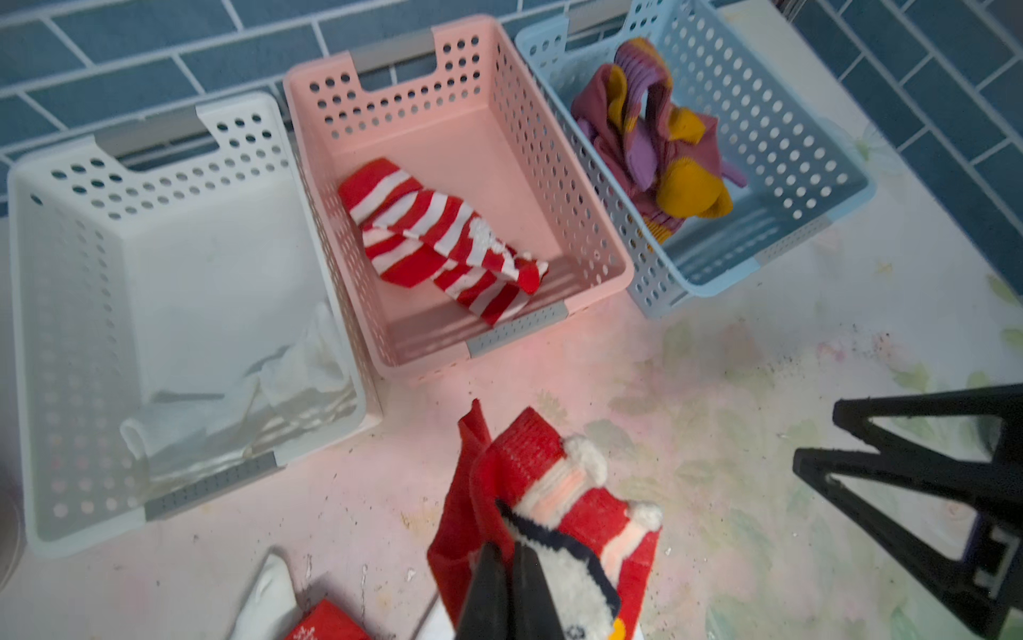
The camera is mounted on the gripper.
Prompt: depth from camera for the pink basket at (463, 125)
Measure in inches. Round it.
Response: About 16 in from the camera.

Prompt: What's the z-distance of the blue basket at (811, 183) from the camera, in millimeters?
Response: About 341 mm from the camera.

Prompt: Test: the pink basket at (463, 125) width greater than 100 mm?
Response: Yes

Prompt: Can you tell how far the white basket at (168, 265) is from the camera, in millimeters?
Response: The camera is 351 mm from the white basket at (168, 265).

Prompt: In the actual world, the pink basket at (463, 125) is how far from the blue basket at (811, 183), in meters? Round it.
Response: Close to 0.36 m.

